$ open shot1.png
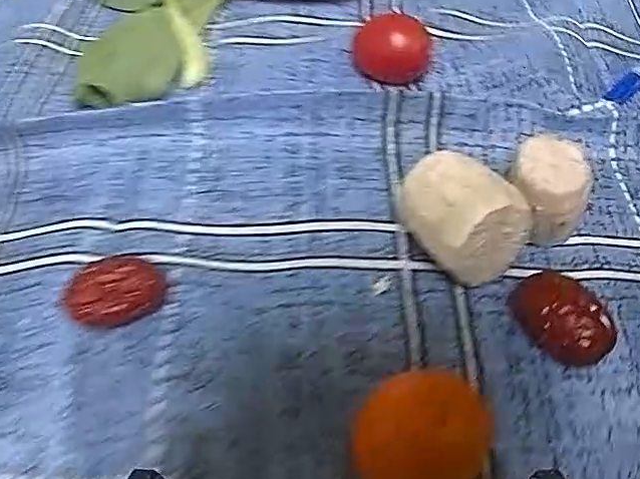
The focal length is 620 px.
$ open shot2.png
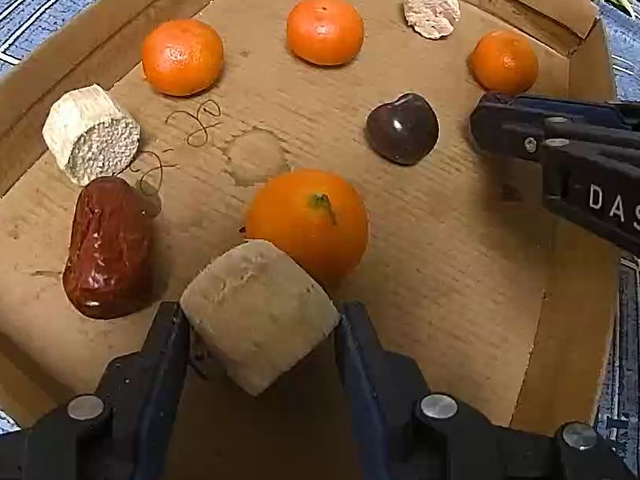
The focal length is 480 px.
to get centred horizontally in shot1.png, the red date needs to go left.
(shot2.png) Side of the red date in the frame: left.
